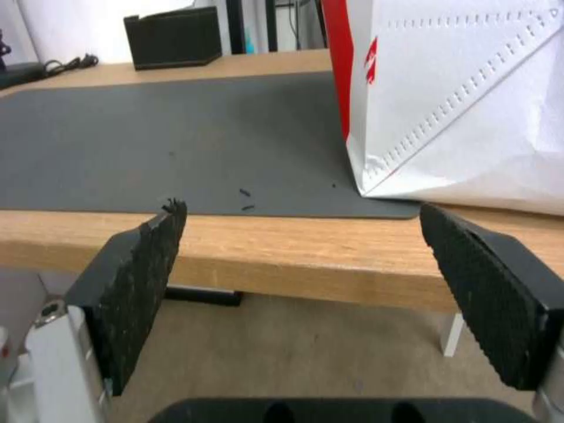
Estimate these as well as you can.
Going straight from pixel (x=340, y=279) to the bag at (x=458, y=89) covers 129 mm.
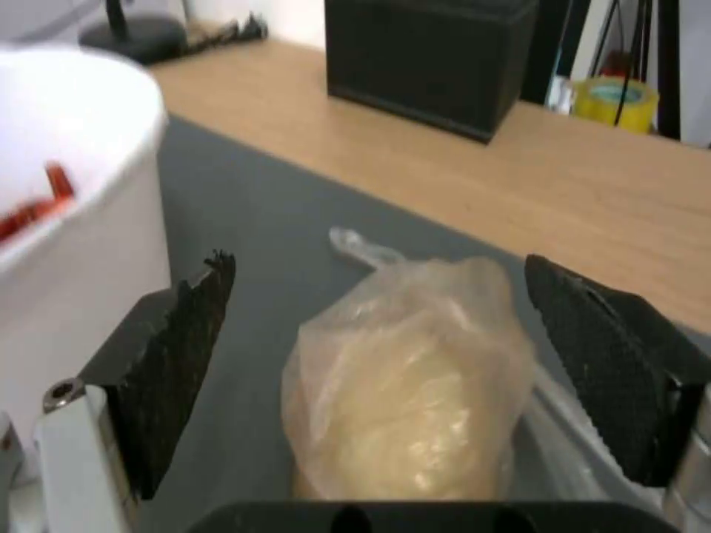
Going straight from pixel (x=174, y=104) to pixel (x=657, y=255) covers 465 mm.
